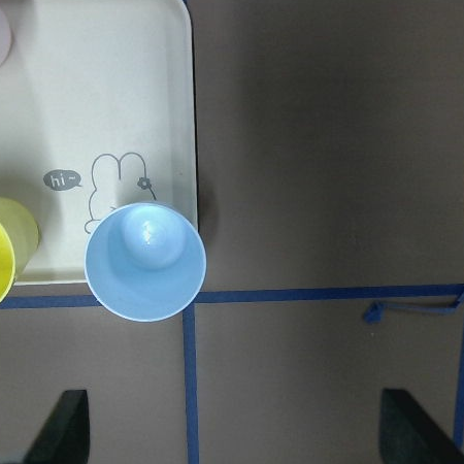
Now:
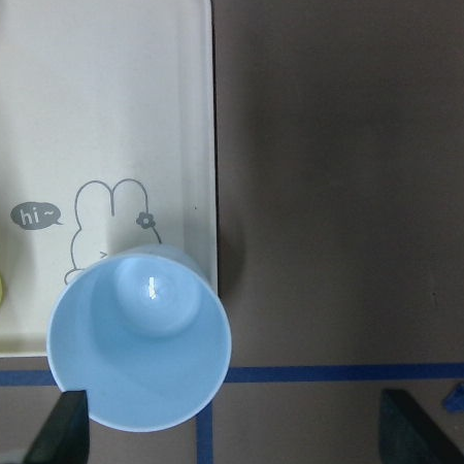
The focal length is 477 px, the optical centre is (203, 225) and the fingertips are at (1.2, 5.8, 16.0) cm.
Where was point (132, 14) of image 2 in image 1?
[132, 31]
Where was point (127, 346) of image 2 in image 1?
[133, 273]
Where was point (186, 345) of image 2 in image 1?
[175, 272]
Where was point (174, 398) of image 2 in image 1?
[166, 303]
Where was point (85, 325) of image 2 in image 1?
[103, 255]
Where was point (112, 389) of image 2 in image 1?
[125, 297]
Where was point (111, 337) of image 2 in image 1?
[121, 266]
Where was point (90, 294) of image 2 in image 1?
[107, 236]
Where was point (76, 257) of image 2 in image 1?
[93, 211]
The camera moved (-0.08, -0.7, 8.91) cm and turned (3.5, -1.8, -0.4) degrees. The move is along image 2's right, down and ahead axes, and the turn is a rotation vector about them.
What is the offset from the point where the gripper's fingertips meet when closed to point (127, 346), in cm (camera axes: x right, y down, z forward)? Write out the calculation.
Match in image 1: (133, 273)
Lens distortion: small
Corrected for the turn = (133, 273) rotated by (-3.5, 1.8, 0.4) degrees = (147, 302)
Disparity in y = 302 - 346 = -44 px
Pixels from centre = 302 - 225 = 77 px
Depth = (focal length * move down - pixels from centre * move ahead) / disparity = (477 * (-0.7) - 77 * 8.91) / (-44) = (-333.9 - 686.07) / (-44) = -1019.97 / (-44) = 23.2 cm
Right of the camera = (x - centre x) * depth / focal length = (127 - 203) * 23.2 / 477 = -3.7 cm
Down from the camera = (y - centre y) * depth / focal length = (346 - 225) * 23.2 / 477 = 5.9 cm
Offset = (right, down, depth) - fingertips = (-3.7, 5.9, 23.2) - (1.2, 5.8, 16.0) = (-4.9, 0.1, 7.2) cm
Would closing now pinch that exact spot? no
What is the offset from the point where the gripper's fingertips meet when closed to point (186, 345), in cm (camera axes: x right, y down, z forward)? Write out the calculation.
Match in image 1: (175, 272)
Lens distortion: small
Corrected for the turn = (175, 272) rotated by (-3.5, 1.8, 0.4) degrees = (189, 301)
Disparity in y = 301 - 345 = -44 px
Pixels from centre = 301 - 225 = 76 px
Depth = (focal length * move down - pixels from centre * move ahead) / disparity = (477 * (-0.7) - 76 * 8.91) / (-44) = (-333.9 - 677.16) / (-44) = -1011.06 / (-44) = 23.0 cm
Right of the camera = (x - centre x) * depth / focal length = (186 - 203) * 23.0 / 477 = -0.8 cm
Down from the camera = (y - centre y) * depth / focal length = (345 - 225) * 23.0 / 477 = 5.8 cm
Offset = (right, down, depth) - fingertips = (-0.8, 5.8, 23.0) - (1.2, 5.8, 16.0) = (-2.0, 0.0, 7.0) cm
Would closing now pinch that exact spot? no
